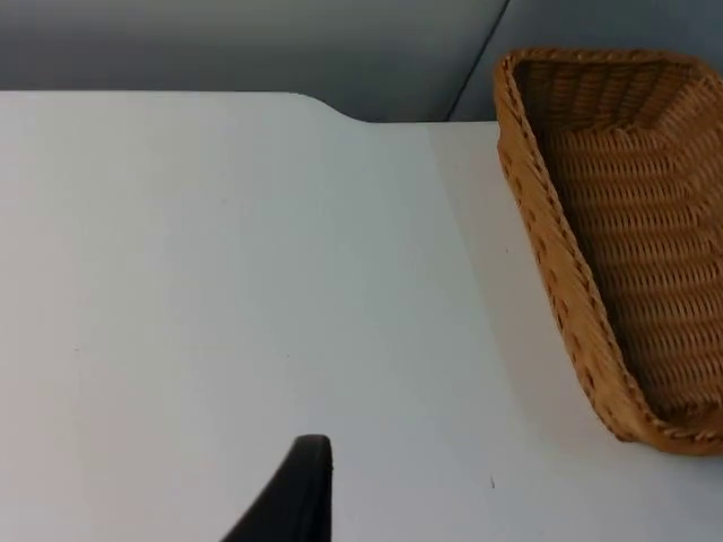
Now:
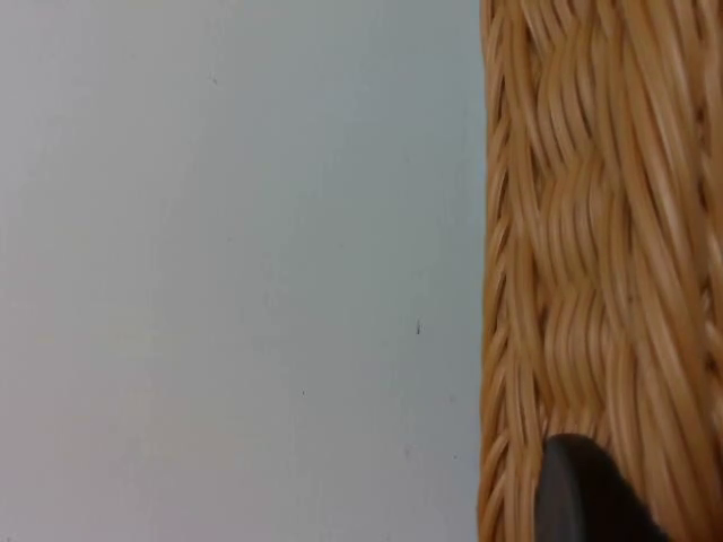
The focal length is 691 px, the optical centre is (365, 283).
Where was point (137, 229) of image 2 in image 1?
[270, 467]
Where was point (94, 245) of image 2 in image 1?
[245, 488]
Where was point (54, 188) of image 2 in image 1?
[211, 457]
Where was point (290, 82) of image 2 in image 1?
[346, 323]
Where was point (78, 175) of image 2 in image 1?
[224, 443]
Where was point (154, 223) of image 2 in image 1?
[280, 458]
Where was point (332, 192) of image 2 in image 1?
[399, 390]
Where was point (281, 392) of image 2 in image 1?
out of view
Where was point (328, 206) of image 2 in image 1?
[398, 401]
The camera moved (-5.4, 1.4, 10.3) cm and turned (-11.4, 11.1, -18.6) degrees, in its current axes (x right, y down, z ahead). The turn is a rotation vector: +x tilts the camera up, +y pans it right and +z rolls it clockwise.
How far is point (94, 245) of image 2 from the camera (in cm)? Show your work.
Same point in image 1: (245, 488)
Lens distortion: small
Without the rotation = (245, 488) rotated by (11.4, -11.1, 18.6) degrees = (69, 283)
Shift in y = 283 - 245 = 38 px
Pixels from centre = 283 - 283 = 0 px
Depth = (focal length * move down - pixels from centre * move ahead) / shift = (691 * 1.4 - 0 * 10.3) / 38 = (967.4 - 0) / 38 = 967.4 / 38 = 25.5 cm
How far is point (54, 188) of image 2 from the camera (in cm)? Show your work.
Same point in image 1: (211, 457)
Lens distortion: small
Without the rotation = (211, 457) rotated by (11.4, -11.1, 18.6) degrees = (41, 242)
Shift in y = 242 - 188 = 54 px
Pixels from centre = 242 - 283 = -41 px
Depth = (focal length * move down - pixels from centre * move ahead) / shift = (691 * 1.4 - (-41) * 10.3) / 54 = (967.4 - (-422.3)) / 54 = 1389.7 / 54 = 25.7 cm
